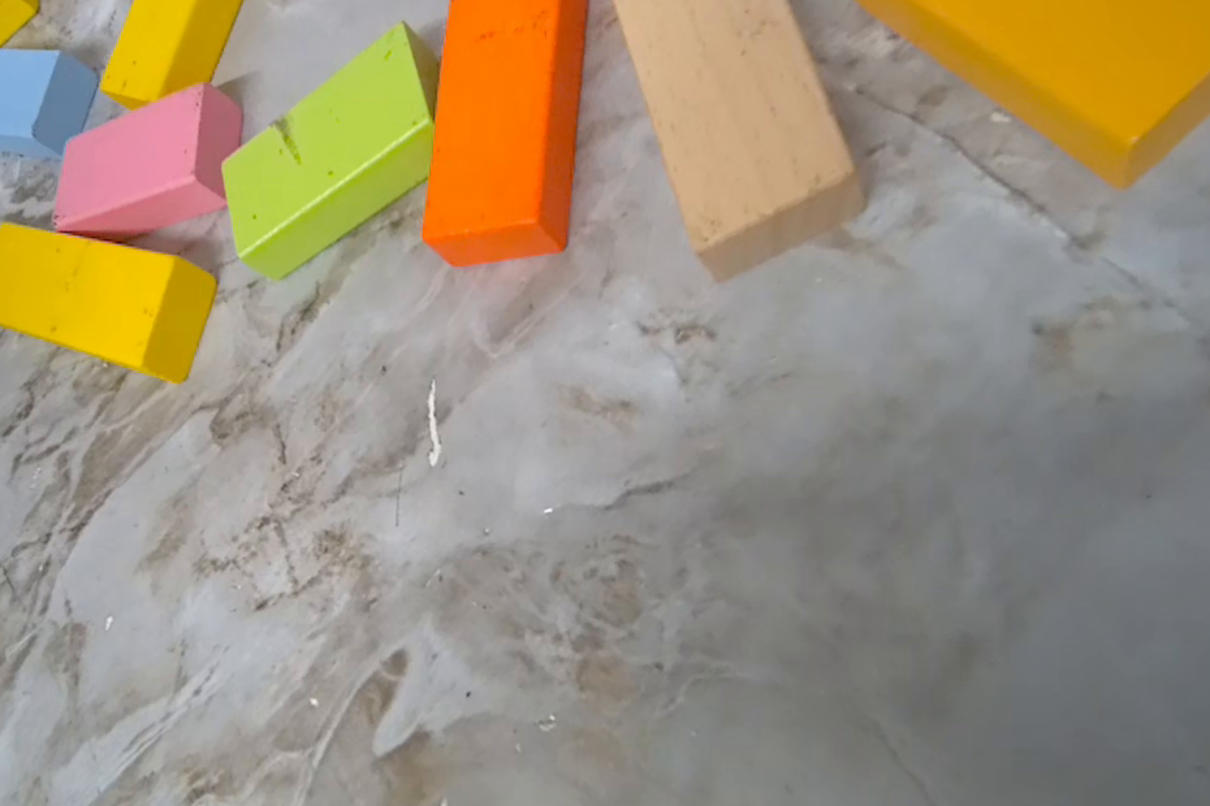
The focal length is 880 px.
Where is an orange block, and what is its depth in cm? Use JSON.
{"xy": [506, 115], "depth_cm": 18.5}
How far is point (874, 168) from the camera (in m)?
0.159
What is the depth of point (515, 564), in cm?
18.0
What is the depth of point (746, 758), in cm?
15.1
